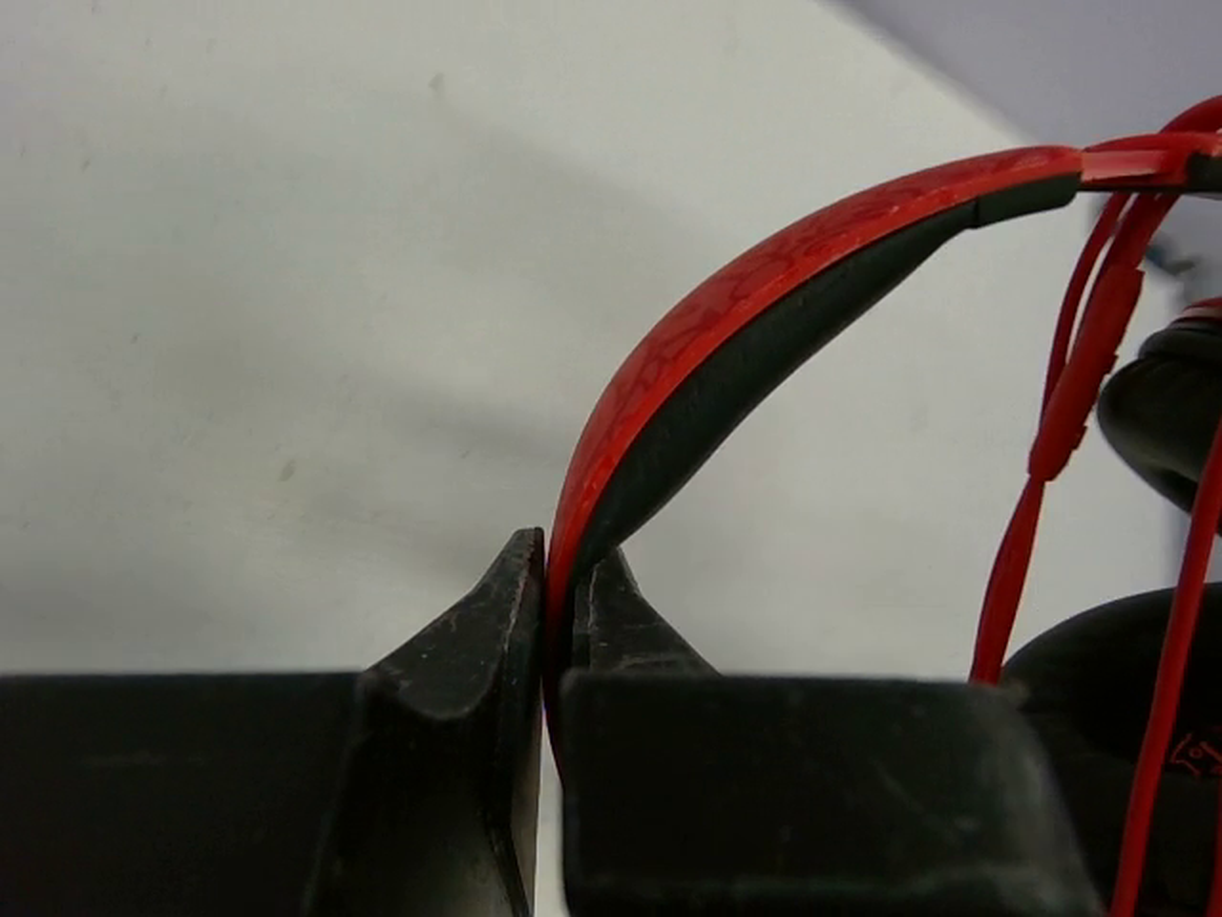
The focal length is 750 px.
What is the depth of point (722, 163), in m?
0.390
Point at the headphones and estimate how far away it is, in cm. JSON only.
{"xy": [757, 319], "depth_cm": 10.7}
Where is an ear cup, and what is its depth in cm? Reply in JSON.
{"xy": [1159, 405], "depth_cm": 13.3}
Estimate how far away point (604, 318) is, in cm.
35.0
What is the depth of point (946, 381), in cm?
45.4
